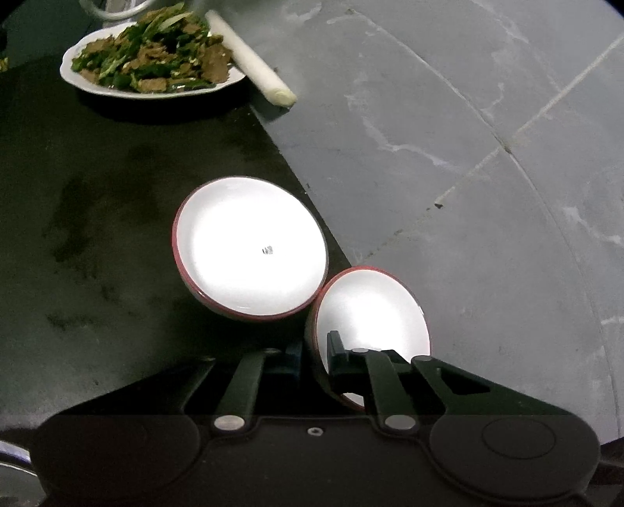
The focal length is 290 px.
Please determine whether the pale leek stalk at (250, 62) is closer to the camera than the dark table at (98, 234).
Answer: no
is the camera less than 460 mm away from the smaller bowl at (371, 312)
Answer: yes
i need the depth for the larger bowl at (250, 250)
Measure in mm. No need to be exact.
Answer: About 165 mm from the camera.
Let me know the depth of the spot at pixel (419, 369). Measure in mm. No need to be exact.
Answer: 88 mm from the camera.
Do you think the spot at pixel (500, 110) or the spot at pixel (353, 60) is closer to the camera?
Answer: Pretty sure it's the spot at pixel (500, 110).
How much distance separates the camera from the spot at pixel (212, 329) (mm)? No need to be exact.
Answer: I'd say 157 mm.
